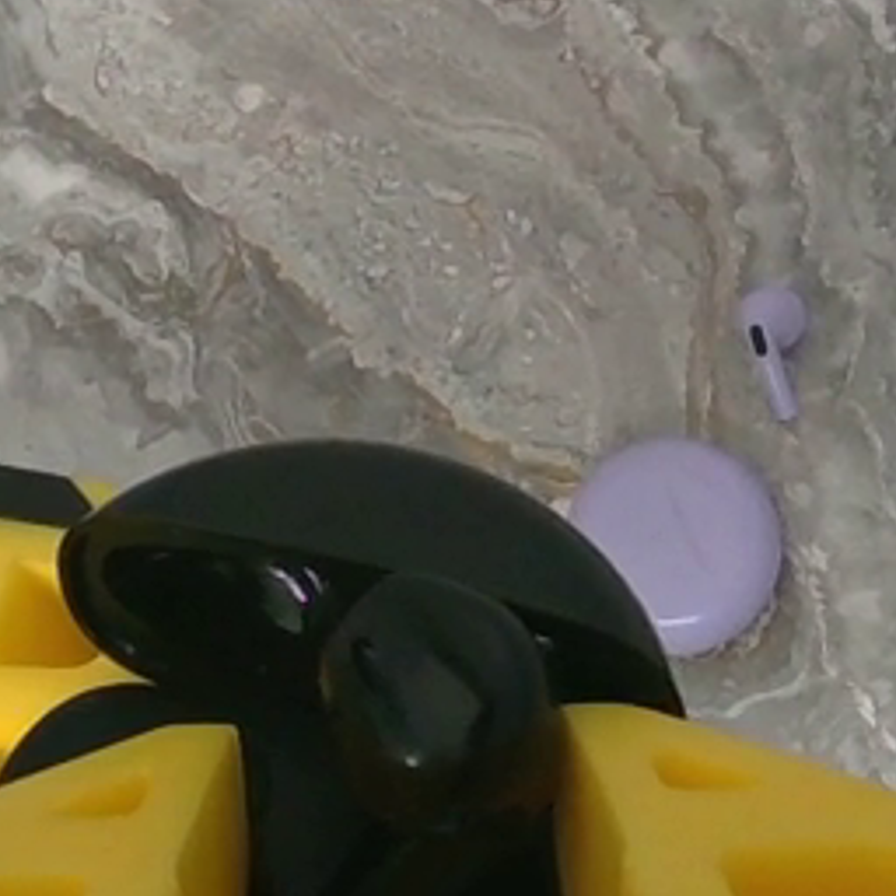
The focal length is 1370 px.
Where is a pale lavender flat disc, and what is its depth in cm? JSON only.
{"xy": [684, 544], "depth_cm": 30.5}
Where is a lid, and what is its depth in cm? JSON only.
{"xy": [309, 544], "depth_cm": 9.1}
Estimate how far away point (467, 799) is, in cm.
7.7
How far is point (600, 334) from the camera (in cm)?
35.7
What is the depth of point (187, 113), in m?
0.446
